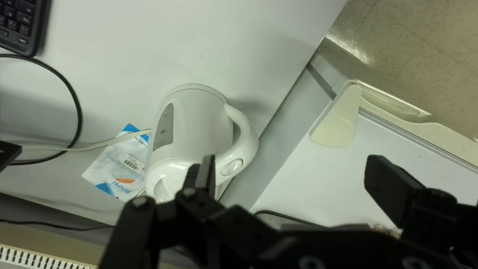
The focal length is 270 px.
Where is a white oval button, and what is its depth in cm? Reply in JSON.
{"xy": [232, 167], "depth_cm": 38.9}
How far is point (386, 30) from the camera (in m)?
1.178
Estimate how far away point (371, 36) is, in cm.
119.1
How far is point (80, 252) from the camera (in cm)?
60.4
